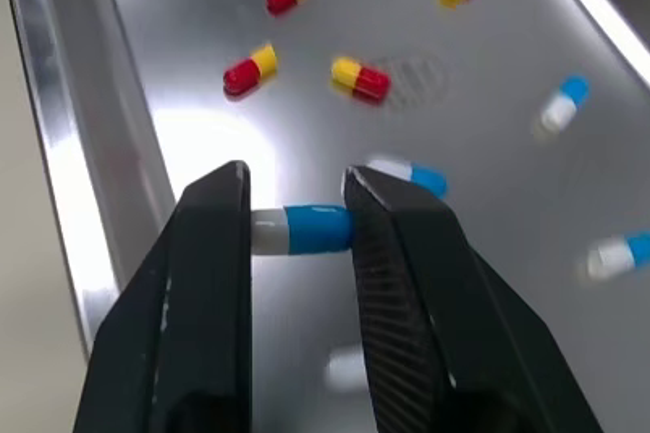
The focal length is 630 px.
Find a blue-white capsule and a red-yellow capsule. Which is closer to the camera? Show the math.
Blue-white capsule: pixel (613, 256), depth ~ 17.6 cm
Red-yellow capsule: pixel (362, 78), depth ~ 19.6 cm
Depths: 17.6 < 19.6
Closer to the camera: blue-white capsule
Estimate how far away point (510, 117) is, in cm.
19.7
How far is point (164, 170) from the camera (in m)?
0.180
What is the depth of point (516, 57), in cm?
20.8
